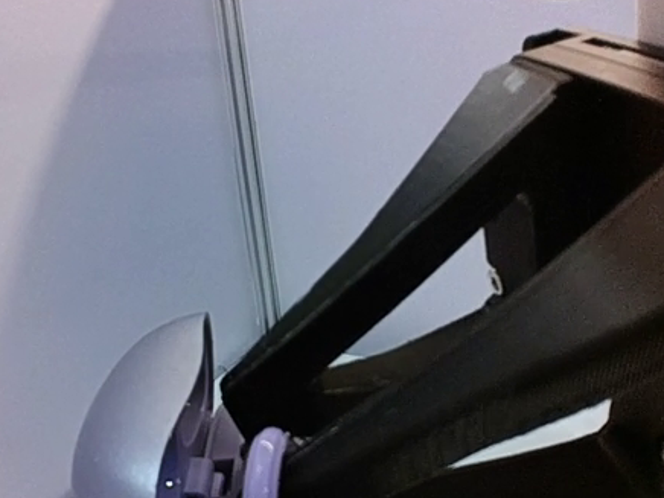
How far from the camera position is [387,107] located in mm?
745

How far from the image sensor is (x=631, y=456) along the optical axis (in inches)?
2.77

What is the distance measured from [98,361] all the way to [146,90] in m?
0.363

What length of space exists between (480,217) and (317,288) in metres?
0.027

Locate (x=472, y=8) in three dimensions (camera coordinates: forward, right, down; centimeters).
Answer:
(65.2, 20.0, -33.2)

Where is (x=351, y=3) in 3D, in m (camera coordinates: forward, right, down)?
(0.714, 0.035, -0.363)

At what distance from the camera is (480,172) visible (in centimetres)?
7.5

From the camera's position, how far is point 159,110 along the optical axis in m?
0.672

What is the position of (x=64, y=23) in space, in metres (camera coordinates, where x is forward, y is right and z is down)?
(0.507, -0.300, -0.268)

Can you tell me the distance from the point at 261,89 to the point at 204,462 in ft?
2.628

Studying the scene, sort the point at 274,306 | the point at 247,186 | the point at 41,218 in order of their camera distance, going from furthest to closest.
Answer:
the point at 274,306 > the point at 247,186 > the point at 41,218

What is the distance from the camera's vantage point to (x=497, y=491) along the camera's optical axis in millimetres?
69

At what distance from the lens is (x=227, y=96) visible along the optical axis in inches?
31.99

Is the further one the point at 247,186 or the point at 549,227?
the point at 247,186

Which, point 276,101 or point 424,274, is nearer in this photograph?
point 424,274

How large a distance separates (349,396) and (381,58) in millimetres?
710

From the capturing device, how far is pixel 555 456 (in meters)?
0.072

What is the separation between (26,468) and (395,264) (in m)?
0.588

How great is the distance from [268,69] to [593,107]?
78.0 cm

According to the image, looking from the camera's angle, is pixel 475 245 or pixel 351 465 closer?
pixel 351 465

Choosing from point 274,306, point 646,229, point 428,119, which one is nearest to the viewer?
point 646,229

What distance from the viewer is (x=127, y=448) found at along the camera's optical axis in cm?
6.3

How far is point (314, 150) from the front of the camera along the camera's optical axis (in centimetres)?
81.2
